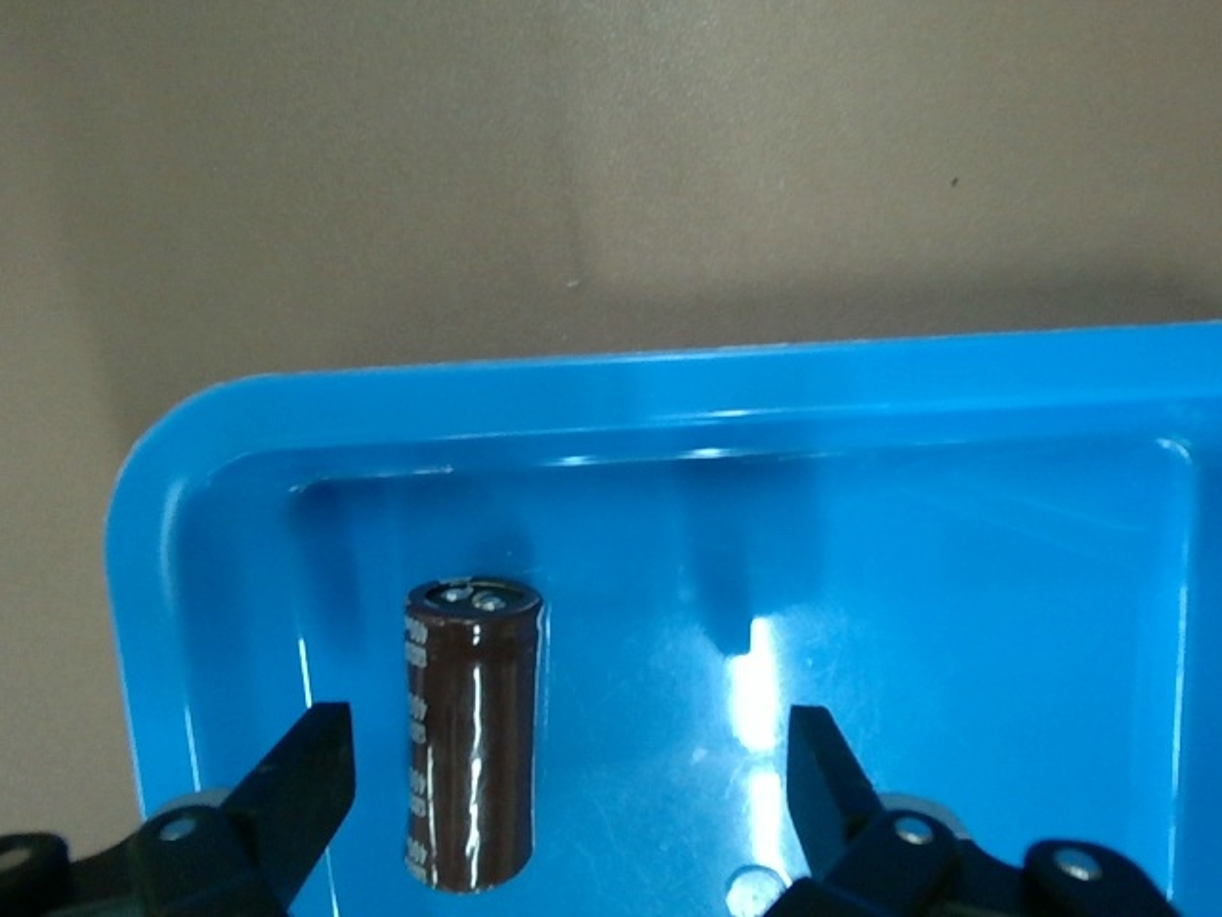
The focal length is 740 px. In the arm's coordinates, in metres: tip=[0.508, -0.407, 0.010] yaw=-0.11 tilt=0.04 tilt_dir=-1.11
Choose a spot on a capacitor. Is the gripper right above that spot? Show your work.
Capacitor: pixel (472, 734)
Where the gripper would land: (573, 713)
Gap right in the image ≈ -0.019 m
Gap up in the image ≈ 0.009 m (as if seen from straight overhead; perspective puts the point's pixel below the landing spot)
Image right, in the arm's axes = (cos(yaw), sin(yaw)) = (cos(-0.11), sin(-0.11)) = (0.994, -0.110)
Image up, in the arm's axes = (-sin(yaw), cos(yaw)) = (0.110, 0.994)
Move = gap right × image right + gap up × image up = -0.019 × (0.994, -0.110) + 0.009 × (0.110, 0.994) = (-0.018, 0.011) m
New position = tip + move = (0.508, -0.407) + (-0.018, 0.011) = (0.490, -0.396) m
Length of the move = √((-0.018)² + 0.011²) = 0.021 m
Lined up (within 0.02 m)? 0.021 ≥ 0.02, so no
